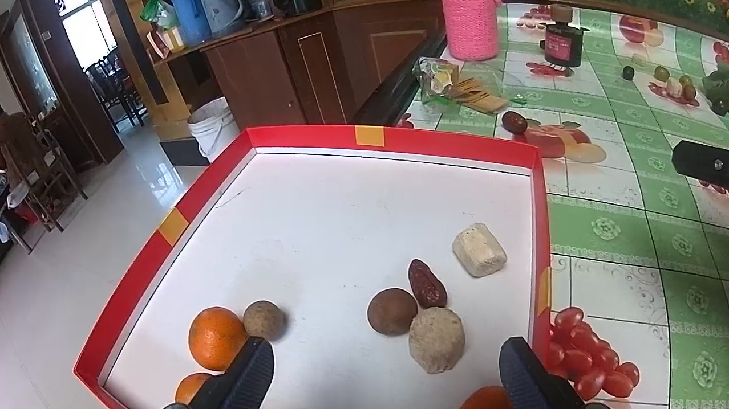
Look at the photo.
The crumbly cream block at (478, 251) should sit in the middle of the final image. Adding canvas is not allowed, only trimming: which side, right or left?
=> Left
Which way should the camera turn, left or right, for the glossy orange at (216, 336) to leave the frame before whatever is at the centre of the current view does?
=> Right
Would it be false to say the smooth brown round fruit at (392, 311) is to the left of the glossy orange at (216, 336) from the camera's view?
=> Yes
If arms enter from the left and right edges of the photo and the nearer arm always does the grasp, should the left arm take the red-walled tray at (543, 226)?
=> No
